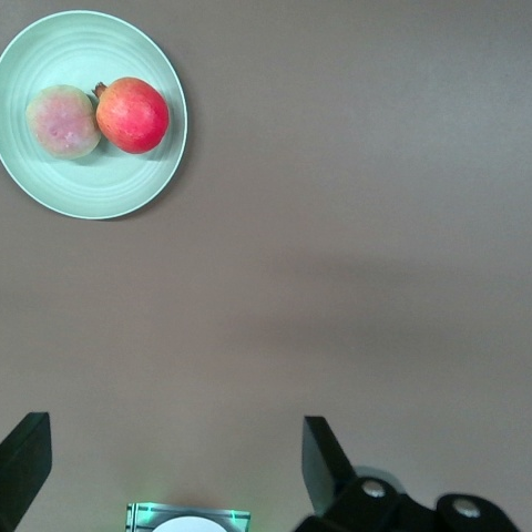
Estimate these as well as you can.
Which way is the red fruit @ (133,111) from the fingertips, left or right, and how far?
Left 0.064 m.
Would the gripper still be short of the red fruit @ (133,111) after advancing 0.5 m in the direction it points?
No.
To get the red fruit @ (133,111) straight ahead of the gripper, up or down in its camera view?
Up.
